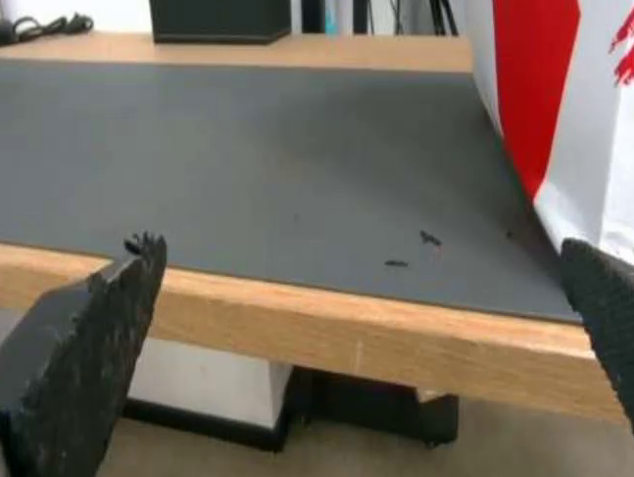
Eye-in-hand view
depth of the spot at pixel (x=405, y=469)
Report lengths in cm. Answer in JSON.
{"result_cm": 111.5}
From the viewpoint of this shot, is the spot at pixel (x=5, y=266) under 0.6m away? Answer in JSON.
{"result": true}
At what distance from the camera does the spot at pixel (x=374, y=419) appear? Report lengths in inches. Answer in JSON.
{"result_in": 47.5}
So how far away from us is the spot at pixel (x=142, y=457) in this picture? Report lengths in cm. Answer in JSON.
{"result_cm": 118.9}
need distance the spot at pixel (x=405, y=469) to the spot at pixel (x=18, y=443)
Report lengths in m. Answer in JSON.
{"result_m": 1.140}
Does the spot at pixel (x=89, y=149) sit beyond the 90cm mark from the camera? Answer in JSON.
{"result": false}
